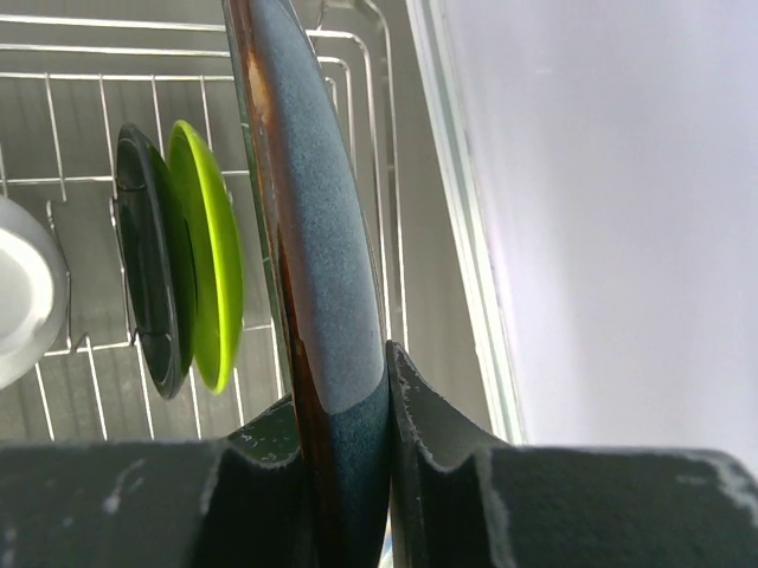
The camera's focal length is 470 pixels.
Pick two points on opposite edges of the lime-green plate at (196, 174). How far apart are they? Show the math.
Physical size ≈ 12.1 cm
Opposite edges: (194, 128), (228, 379)
Apparent size = sqrt((228 - 194)^2 + (379 - 128)^2) = 253 px
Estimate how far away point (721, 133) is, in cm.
22.0
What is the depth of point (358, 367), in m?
0.080
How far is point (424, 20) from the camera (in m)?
0.371
